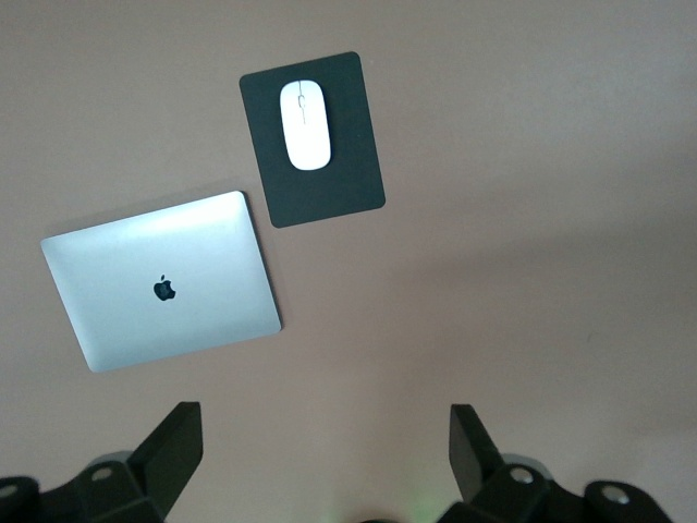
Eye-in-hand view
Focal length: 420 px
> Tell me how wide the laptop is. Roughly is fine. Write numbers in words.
twenty-one centimetres
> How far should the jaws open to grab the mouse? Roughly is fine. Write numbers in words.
six centimetres
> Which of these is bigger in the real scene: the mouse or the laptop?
the laptop
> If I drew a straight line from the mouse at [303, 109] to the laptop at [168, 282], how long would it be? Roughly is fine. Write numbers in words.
thirty-one centimetres
